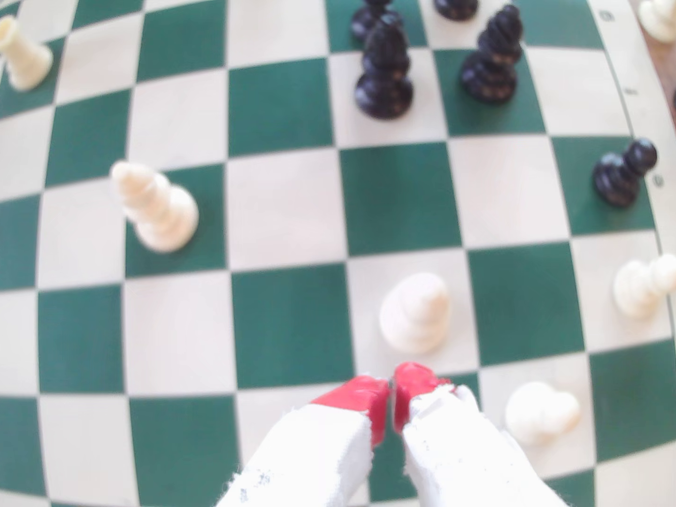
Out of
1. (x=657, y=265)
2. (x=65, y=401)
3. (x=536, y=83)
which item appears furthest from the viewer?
(x=536, y=83)

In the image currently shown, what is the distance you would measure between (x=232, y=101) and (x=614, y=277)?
0.477 ft

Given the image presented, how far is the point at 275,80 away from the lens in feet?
0.649

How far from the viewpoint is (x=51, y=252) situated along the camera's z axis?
0.607 ft

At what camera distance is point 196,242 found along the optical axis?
0.603 ft

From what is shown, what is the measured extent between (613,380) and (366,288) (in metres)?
0.088

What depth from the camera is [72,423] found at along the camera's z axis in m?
0.169

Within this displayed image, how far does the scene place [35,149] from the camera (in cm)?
19.7

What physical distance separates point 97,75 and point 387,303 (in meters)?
0.145

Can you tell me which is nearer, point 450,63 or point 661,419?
point 661,419

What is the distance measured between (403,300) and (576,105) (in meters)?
0.107

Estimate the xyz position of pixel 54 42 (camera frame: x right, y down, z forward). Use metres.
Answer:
(-0.125, -0.094, 0.210)

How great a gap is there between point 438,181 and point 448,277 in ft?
0.104

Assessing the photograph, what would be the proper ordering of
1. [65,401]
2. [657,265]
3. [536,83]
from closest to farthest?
[657,265] < [65,401] < [536,83]

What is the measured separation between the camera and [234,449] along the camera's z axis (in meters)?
0.166

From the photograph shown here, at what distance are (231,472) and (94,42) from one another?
177 millimetres

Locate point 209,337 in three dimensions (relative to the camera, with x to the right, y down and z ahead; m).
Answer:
(-0.040, 0.026, 0.176)

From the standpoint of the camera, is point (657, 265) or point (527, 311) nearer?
point (657, 265)

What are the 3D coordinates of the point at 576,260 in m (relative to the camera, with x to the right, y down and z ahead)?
(0.079, 0.002, 0.177)

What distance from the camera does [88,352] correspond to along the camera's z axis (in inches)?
6.90

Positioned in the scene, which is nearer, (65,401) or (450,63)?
(65,401)

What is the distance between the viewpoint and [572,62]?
0.196m

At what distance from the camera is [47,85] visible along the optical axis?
0.204 metres
